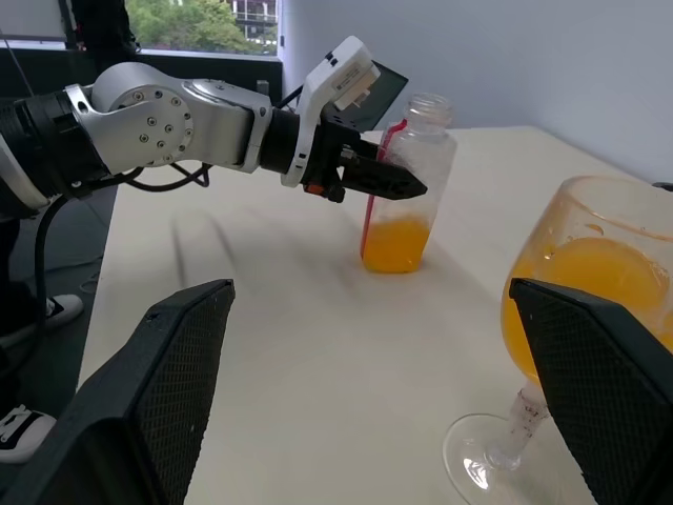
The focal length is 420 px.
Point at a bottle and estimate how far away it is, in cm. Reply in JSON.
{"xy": [419, 144], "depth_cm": 31.7}
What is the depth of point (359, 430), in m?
0.254
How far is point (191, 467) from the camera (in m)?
0.074
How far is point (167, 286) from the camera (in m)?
0.345
